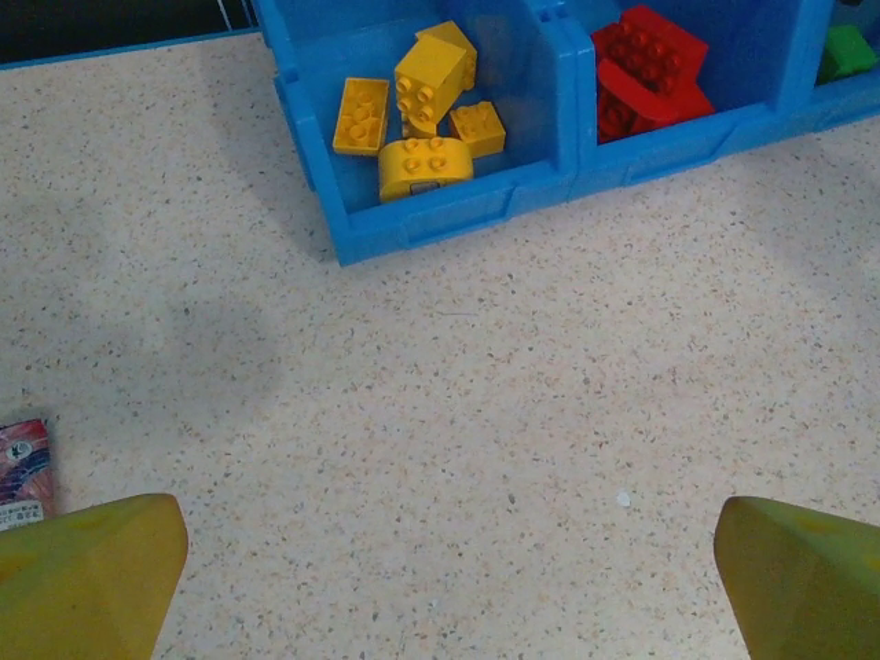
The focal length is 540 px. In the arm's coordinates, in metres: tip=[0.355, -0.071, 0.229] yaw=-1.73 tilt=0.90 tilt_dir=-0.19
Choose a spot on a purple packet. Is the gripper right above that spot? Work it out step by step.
Purple packet: at (19, 475)
Where the gripper would land: (432, 558)
Error right in the picture ≈ -0.221 m
Error up in the picture ≈ 0.036 m
Picture right, in the arm's axes = (cos(yaw), sin(yaw)) = (cos(-1.73), sin(-1.73)) = (-0.159, -0.987)
Picture up, in the arm's axes = (-sin(yaw), cos(yaw)) = (0.987, -0.159)
Move = error right × picture right + error up × picture up = -0.221 × (-0.159, -0.987) + 0.036 × (0.987, -0.159) = (0.071, 0.212) m
Goal = tip + move = (0.355, -0.071) + (0.071, 0.212) = (0.426, 0.141) m
Distance to move = √(0.071² + 0.212²) = 0.224 m
Lined up (within 0.02 m)? 0.224 ≥ 0.02, so no
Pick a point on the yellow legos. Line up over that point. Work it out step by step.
Yellow legos: at (420, 110)
Where the gripper would land: (432, 558)
Error right in the picture ≈ -0.014 m
Error up in the picture ≈ 0.267 m
Picture right, in the arm's axes = (cos(yaw), sin(yaw)) = (cos(-1.73), sin(-1.73)) = (-0.159, -0.987)
Picture up, in the arm's axes = (-sin(yaw), cos(yaw)) = (0.987, -0.159)
Move = error right × picture right + error up × picture up = -0.014 × (-0.159, -0.987) + 0.267 × (0.987, -0.159) = (0.266, -0.029) m
Goal = tip + move = (0.355, -0.071) + (0.266, -0.029) = (0.621, -0.100) m
Distance to move = √(0.266² + (-0.029)²) = 0.268 m
Lined up before the move (within 0.02 m)? 0.268 ≥ 0.02, so no
